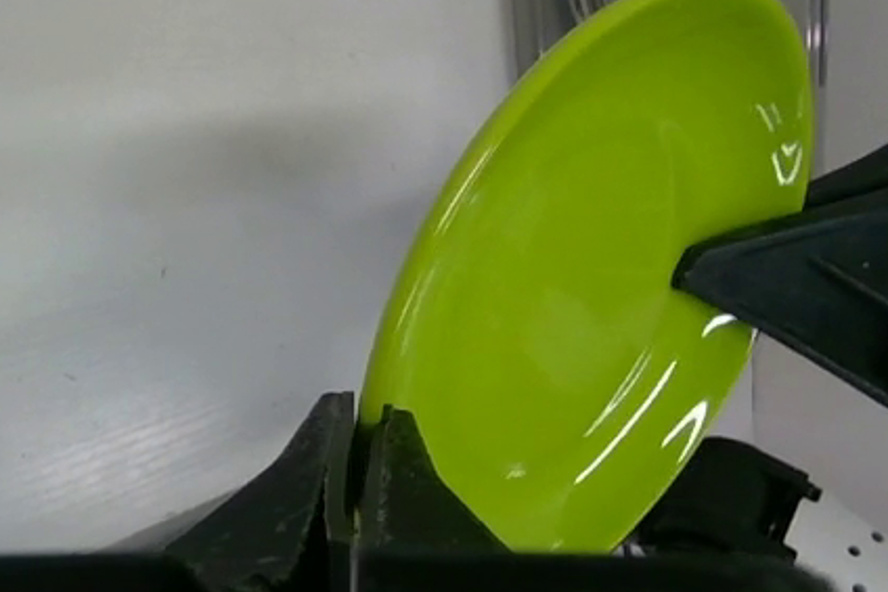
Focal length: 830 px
How far is the lime green plate seen at 560,377 from the end of the gripper fingers? -> 74 mm.
